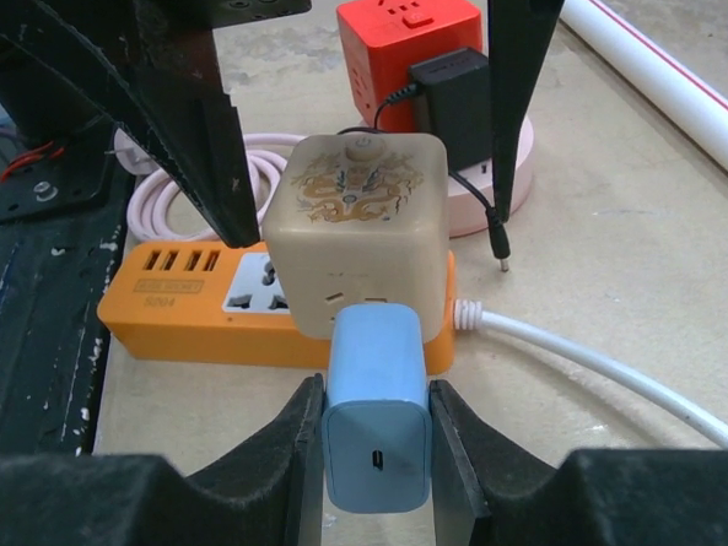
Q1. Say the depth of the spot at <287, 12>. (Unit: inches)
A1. around 7.3 in

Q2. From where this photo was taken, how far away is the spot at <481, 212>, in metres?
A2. around 0.267 m

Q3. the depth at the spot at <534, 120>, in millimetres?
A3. around 332 mm

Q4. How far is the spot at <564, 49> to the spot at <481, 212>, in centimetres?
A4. around 19.7 cm

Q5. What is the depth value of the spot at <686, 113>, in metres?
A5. around 0.288 m

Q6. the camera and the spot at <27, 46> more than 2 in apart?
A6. yes

